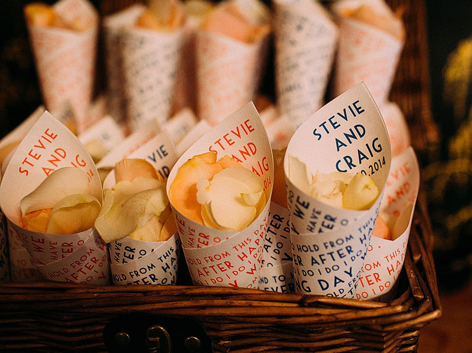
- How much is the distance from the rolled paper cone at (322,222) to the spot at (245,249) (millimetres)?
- Approx. 54mm.
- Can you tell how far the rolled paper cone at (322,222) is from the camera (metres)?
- Approx. 0.346m.
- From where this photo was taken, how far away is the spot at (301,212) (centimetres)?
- Approx. 34.9cm.
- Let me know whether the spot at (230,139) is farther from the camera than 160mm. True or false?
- True.
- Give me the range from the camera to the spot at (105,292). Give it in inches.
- Approx. 14.8in.
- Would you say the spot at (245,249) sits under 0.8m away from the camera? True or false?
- True.
